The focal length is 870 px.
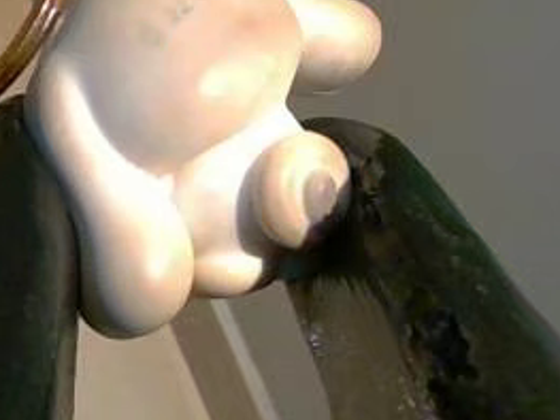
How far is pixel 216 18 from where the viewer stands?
81mm

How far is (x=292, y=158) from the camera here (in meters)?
0.09

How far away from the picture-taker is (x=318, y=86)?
0.342 feet

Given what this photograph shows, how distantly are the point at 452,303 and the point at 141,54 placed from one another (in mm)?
34

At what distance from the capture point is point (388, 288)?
2.98 inches

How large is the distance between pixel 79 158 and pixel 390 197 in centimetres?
2.9

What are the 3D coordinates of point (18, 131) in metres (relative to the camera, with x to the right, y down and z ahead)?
(-0.027, -0.008, 0.085)

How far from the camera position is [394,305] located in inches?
2.94

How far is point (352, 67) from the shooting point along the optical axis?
0.11 m

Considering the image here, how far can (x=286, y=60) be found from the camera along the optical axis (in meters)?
0.09

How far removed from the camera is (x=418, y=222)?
7.9cm

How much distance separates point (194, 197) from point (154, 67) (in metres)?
0.01

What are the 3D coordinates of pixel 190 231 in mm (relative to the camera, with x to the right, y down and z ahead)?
(-9, 2, 86)

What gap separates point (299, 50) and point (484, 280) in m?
0.03

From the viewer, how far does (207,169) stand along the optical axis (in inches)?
3.34

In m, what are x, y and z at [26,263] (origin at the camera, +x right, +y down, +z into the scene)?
(-0.021, 0.005, 0.070)
